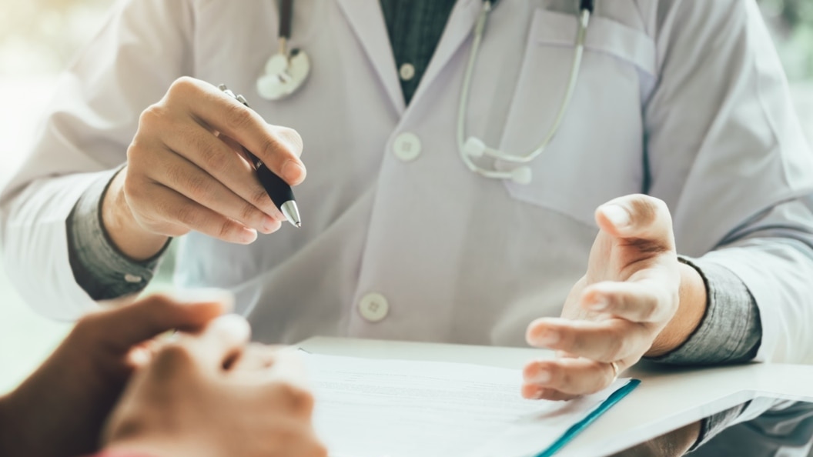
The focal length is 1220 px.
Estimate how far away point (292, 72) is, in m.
1.110
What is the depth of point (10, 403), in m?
0.624
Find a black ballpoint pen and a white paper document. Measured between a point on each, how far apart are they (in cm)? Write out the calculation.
Black ballpoint pen: at (271, 178), depth ≈ 85.0 cm
White paper document: at (433, 415), depth ≈ 73.9 cm
Gap across the image ≈ 18.4 cm
Depth gap = 85.0 − 73.9 = 11.1 cm
Distance = √(gap across the image² + depth gap²) = √(18.4² + 11.1²) = 21.5 cm
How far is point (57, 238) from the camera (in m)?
1.063
